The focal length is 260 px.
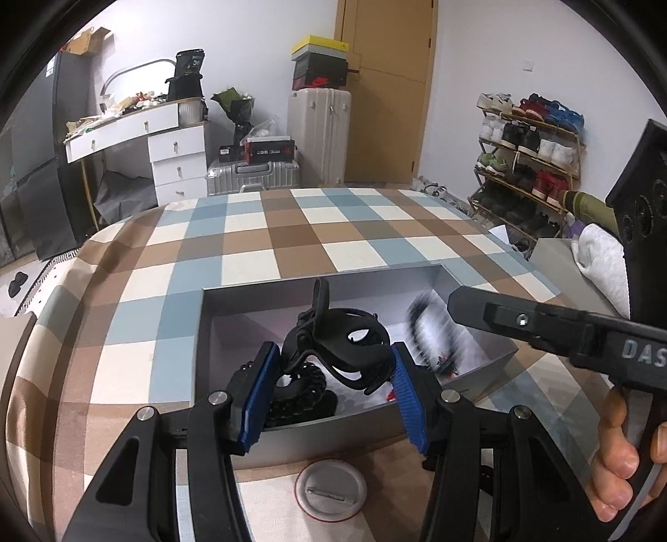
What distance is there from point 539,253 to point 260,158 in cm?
118.8

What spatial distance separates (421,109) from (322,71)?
1.114 metres

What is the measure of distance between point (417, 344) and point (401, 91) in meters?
2.253

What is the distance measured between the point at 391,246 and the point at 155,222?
1.301 feet

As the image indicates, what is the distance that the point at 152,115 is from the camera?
88.1 cm

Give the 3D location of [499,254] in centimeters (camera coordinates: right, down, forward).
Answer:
(28.6, -5.2, 37.5)

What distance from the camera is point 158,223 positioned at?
36.1cm

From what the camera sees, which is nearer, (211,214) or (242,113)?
(211,214)

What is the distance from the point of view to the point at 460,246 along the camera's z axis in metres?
0.379

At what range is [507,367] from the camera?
0.193m

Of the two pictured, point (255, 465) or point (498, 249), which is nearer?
point (255, 465)

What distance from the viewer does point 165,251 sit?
296 mm

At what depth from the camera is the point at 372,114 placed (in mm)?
1717

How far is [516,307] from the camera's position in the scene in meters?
0.090

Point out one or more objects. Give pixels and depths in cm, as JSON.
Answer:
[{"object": "checked cloth", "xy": [267, 234], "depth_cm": 34.9}]

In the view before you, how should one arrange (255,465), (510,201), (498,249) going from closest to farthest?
(255,465), (498,249), (510,201)

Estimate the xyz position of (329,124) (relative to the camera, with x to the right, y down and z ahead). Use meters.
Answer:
(-0.021, -0.910, 1.259)

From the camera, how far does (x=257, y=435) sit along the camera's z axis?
7.2 cm
